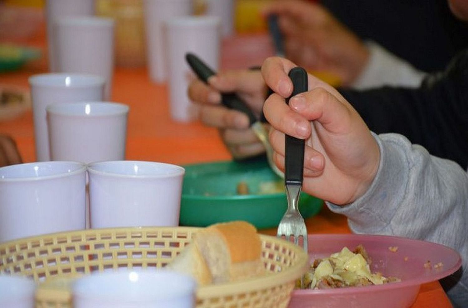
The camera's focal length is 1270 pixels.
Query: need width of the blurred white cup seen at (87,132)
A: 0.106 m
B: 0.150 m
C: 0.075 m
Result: C
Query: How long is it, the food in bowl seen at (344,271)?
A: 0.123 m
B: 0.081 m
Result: B
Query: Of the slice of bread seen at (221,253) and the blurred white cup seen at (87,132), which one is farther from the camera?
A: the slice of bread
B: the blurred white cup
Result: B
